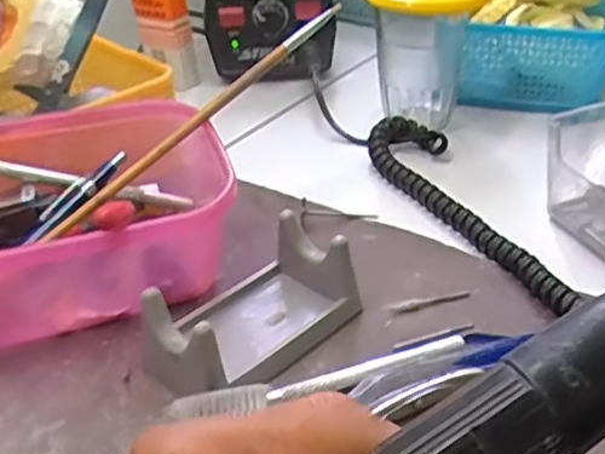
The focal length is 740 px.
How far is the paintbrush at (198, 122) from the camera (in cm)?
39.0
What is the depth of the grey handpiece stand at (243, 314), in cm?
34.3
